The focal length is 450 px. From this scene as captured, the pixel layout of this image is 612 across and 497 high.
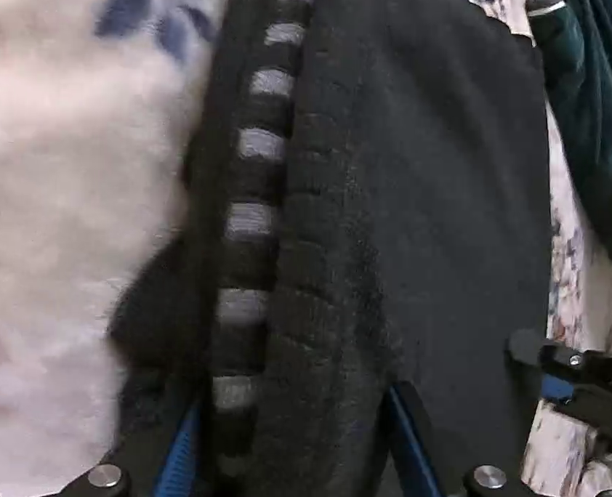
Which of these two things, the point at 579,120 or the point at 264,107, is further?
the point at 579,120

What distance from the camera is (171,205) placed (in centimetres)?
11.7

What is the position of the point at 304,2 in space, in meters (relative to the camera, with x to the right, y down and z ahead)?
(0.000, -0.071, 0.115)

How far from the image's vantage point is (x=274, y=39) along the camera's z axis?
0.111 m

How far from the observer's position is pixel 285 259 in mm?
96

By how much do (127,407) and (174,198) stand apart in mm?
57

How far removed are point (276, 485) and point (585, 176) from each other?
1.687ft

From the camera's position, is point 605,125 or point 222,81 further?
point 605,125

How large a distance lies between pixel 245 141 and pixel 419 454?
0.081 meters

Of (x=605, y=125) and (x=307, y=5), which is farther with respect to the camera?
(x=605, y=125)

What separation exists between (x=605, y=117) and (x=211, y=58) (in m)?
0.469

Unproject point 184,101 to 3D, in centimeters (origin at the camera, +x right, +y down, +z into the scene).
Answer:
(-3.3, -4.1, 11.6)

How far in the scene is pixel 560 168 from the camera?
42.5cm

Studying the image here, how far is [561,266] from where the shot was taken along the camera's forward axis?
0.423 m

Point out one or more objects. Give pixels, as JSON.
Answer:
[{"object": "folded black knit garment", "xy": [403, 159]}]

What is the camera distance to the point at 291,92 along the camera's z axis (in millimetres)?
106

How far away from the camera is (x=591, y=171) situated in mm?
441

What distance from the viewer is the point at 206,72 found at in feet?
0.396
